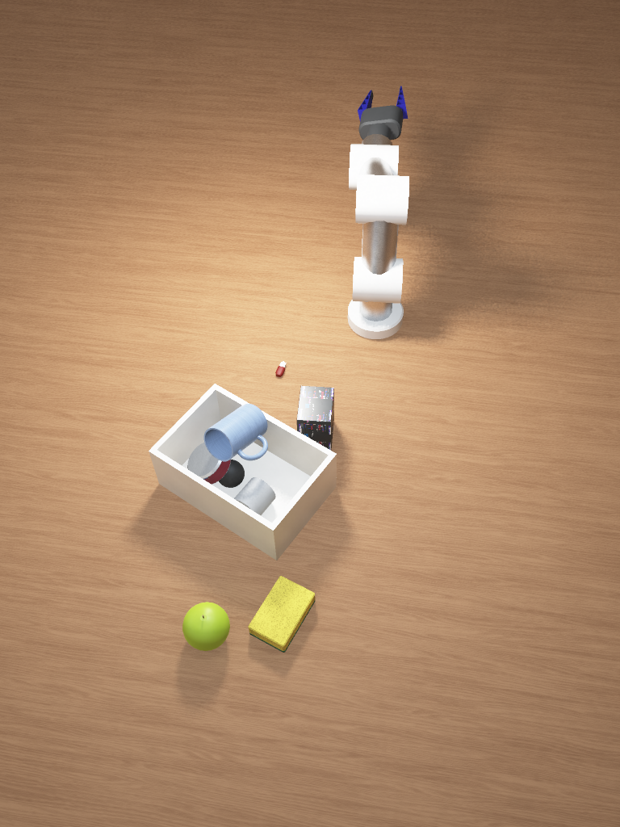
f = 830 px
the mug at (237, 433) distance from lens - 1.58 m
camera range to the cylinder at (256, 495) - 1.60 m
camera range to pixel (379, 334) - 1.89 m
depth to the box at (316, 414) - 1.64 m
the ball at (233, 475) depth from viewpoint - 1.64 m
